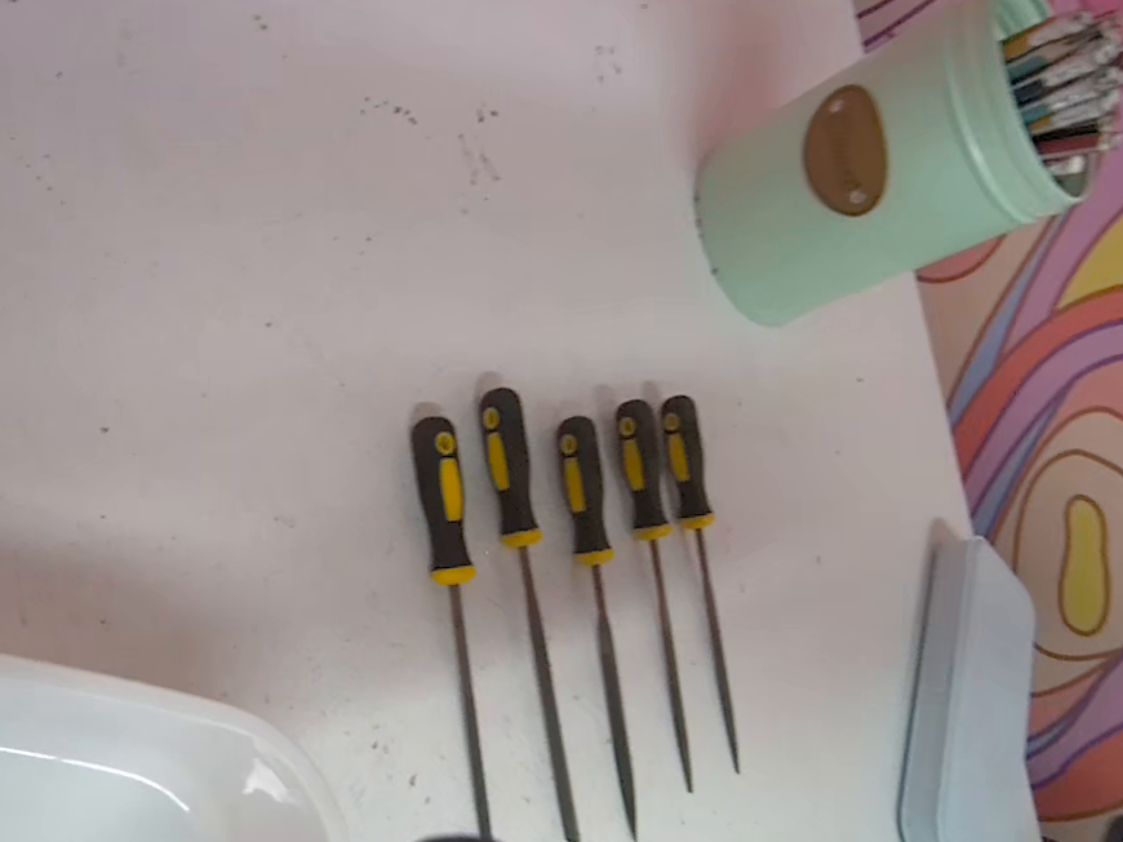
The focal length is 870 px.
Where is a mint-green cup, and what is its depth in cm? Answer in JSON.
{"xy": [830, 211], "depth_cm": 42.8}
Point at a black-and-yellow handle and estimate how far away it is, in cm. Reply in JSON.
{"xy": [435, 437], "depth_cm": 33.5}
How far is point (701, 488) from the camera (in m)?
0.423
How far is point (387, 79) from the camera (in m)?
0.367
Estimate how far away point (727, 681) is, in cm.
43.0
